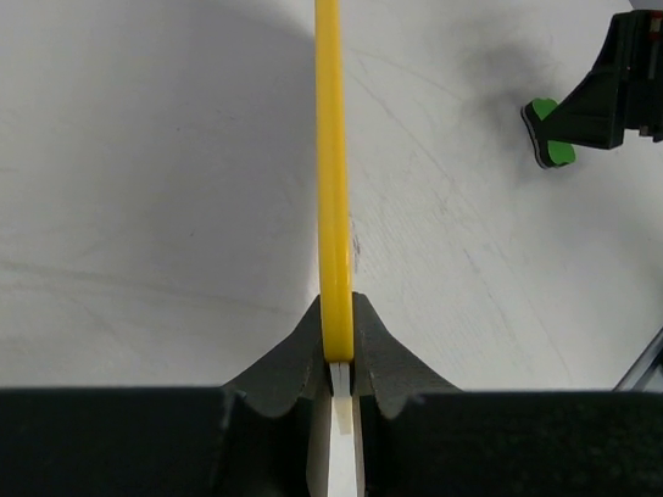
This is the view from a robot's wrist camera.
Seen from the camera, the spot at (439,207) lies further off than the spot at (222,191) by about 0.072 metres.
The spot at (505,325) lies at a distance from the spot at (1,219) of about 0.364 metres.
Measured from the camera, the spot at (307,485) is 0.061 metres away.
